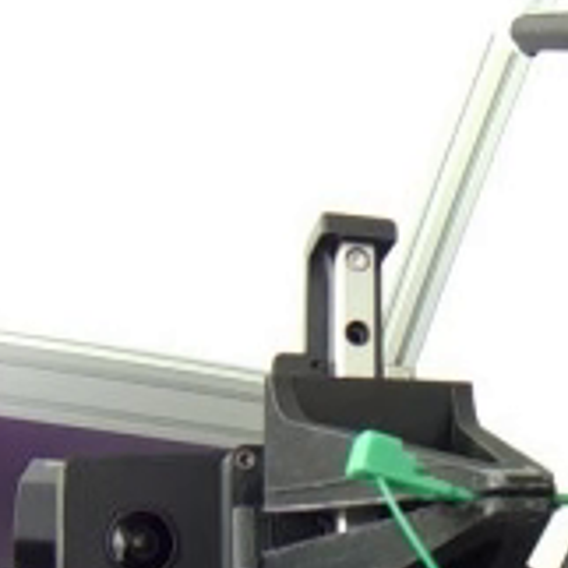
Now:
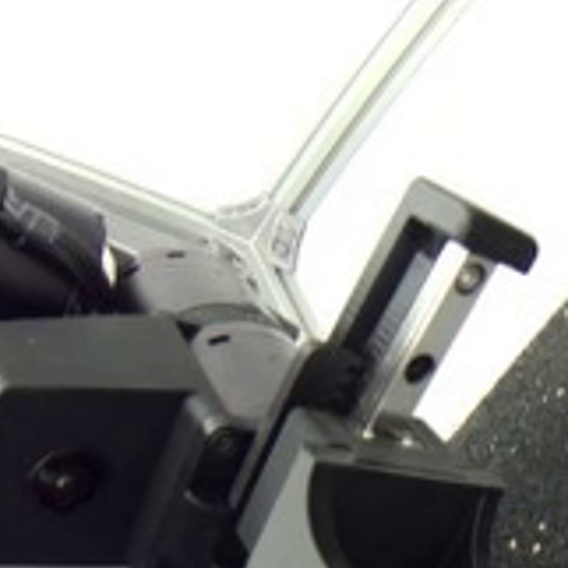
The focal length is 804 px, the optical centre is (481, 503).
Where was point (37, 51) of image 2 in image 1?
[127, 268]
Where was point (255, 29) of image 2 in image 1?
[319, 206]
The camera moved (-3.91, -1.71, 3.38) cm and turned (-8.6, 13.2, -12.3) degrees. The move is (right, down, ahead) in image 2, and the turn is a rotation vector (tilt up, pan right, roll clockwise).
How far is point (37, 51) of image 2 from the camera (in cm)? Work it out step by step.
Same point in image 1: (127, 268)
Lens distortion: too large to triangulate
Depth ≈ 52.6 cm
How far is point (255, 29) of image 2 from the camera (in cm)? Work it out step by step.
Same point in image 1: (319, 206)
Lens distortion: too large to triangulate
Depth ≈ 60.8 cm
